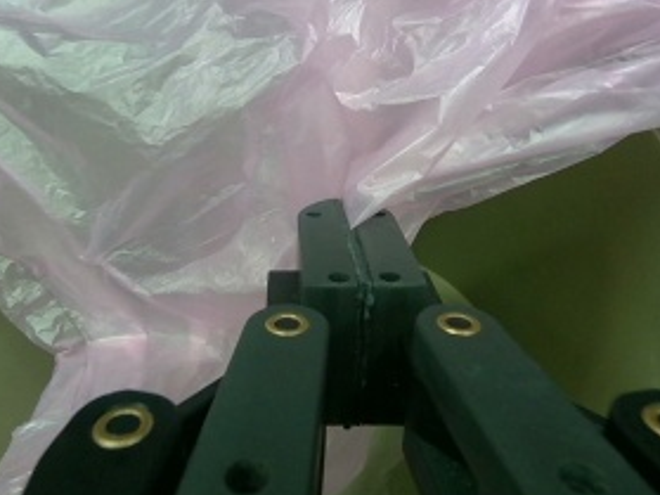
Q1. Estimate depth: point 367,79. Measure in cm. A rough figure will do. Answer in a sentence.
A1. The depth at point 367,79 is 11 centimeters.

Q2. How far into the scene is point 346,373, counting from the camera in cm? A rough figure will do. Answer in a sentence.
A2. The distance between the camera and point 346,373 comes out to 9 centimeters.

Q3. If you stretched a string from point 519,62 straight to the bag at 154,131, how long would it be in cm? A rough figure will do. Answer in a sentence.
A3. The distance separating point 519,62 and the bag at 154,131 is roughly 8 centimeters.

